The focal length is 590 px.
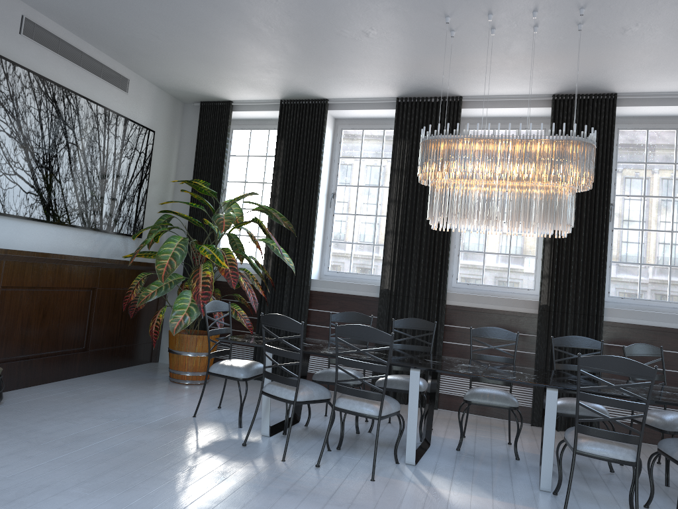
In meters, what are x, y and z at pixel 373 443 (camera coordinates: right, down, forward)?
(0.26, 1.64, 4.53)

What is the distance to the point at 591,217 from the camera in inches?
226

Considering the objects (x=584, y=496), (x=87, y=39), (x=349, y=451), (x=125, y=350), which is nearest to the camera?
(x=584, y=496)

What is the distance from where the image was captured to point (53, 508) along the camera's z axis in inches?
112

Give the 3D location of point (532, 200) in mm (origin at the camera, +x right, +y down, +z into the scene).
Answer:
(1359, -214, 4132)

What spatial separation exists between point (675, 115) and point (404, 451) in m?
4.32

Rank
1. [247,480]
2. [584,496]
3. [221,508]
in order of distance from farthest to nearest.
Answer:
[584,496] > [247,480] > [221,508]

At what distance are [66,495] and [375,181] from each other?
4795 millimetres

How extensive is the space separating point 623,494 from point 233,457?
260 cm

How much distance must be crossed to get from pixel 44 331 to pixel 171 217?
179 cm

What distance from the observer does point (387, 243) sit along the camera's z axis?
6.42m

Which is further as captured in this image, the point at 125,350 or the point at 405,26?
the point at 125,350

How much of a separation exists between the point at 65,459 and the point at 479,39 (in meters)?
4.28

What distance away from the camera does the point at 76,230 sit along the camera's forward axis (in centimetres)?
582

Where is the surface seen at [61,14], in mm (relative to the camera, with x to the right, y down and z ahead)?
(-2444, -1899, 5163)

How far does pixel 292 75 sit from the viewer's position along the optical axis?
6.14m

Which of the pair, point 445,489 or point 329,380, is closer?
point 445,489

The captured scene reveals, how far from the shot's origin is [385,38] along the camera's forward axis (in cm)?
501

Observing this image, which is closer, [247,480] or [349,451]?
[247,480]

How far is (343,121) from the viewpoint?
7.20m

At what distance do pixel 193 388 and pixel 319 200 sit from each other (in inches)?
99.2

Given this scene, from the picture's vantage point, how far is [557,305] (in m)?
5.74

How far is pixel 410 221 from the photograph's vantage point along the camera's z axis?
6.36 metres
